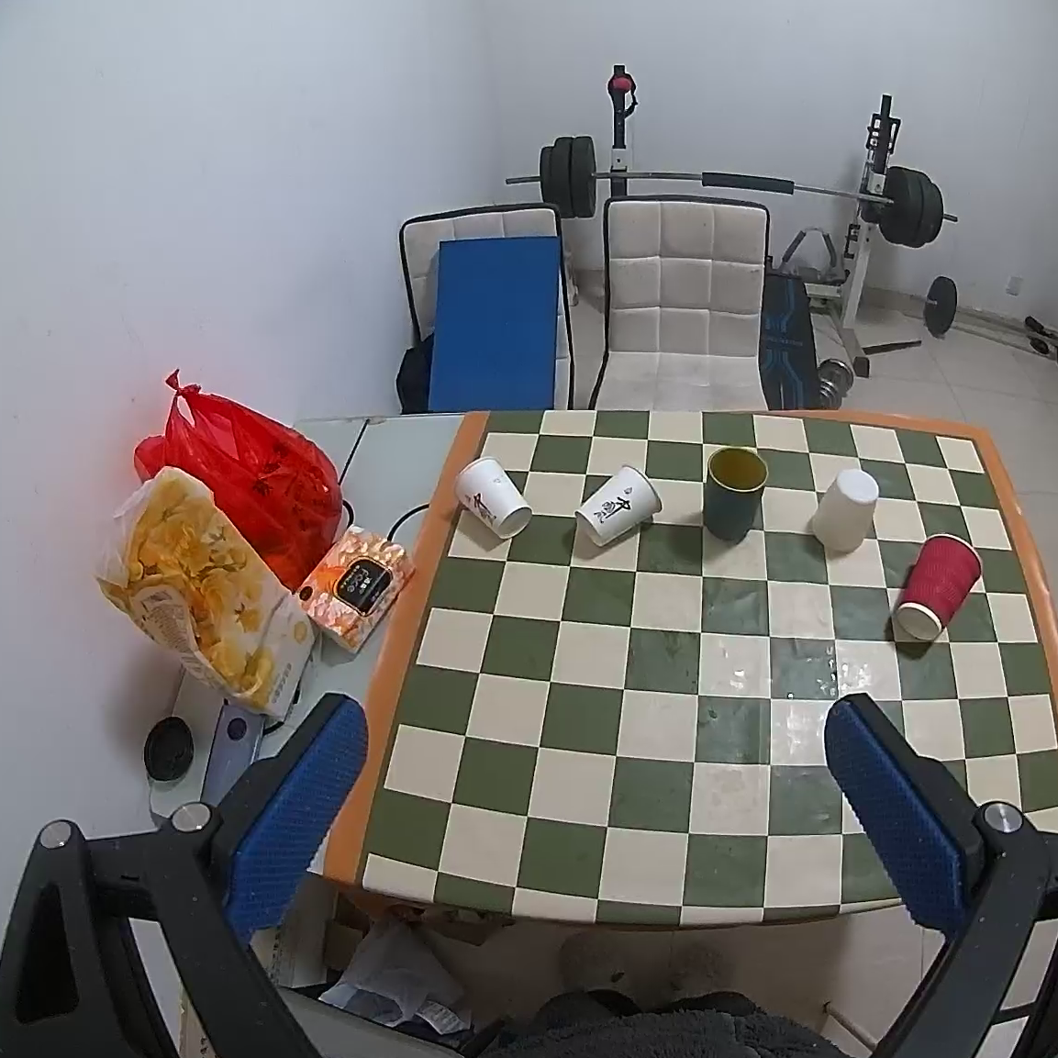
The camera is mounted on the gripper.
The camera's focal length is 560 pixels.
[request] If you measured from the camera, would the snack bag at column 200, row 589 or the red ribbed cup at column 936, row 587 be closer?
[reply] Going with the snack bag.
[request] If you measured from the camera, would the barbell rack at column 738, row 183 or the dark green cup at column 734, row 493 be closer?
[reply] Going with the dark green cup.
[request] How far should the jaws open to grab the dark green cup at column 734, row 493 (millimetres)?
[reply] I'd estimate 69 mm.
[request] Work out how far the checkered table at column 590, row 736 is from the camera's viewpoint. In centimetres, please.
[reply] Looks like 57.3 cm.
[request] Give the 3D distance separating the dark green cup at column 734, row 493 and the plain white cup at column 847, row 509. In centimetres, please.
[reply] roughly 15.4 cm
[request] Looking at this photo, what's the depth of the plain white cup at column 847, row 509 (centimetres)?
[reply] Depth: 64.8 cm.
